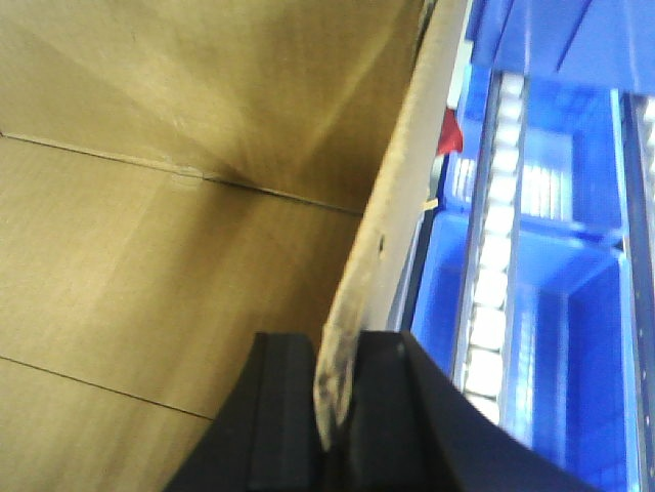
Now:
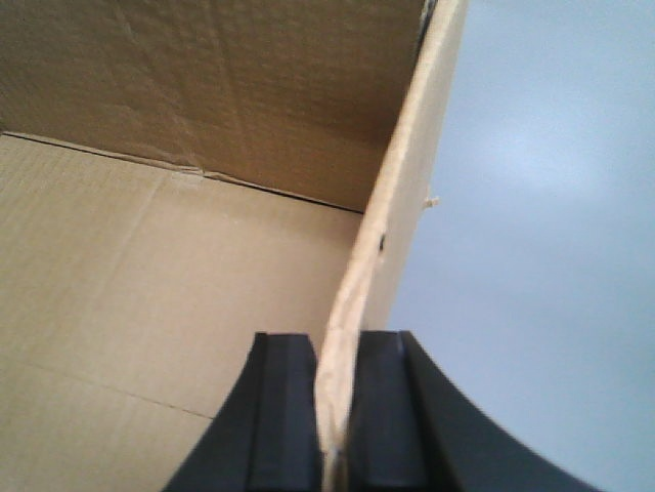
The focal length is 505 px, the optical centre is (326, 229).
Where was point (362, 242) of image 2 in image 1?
moved
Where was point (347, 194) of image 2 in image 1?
[347, 182]
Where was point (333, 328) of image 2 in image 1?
moved
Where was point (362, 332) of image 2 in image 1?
on the gripper
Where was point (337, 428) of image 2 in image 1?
moved
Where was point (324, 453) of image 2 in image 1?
moved
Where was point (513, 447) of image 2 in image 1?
on the gripper
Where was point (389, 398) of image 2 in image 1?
on the gripper
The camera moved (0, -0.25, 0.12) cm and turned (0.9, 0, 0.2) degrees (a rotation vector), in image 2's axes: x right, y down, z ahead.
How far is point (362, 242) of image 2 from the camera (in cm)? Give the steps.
In image 1: it moved, so can't triangulate
Depth ≈ 10.3 cm
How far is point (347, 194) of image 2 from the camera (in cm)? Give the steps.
In image 1: (347, 182)
Lens distortion: small
Corrected for the turn = (347, 182) rotated by (-0.9, 0, -0.2) degrees = (347, 190)
Shift in y = 190 - 194 = -4 px, too small to triangulate
Depth ≈ 31.7 cm
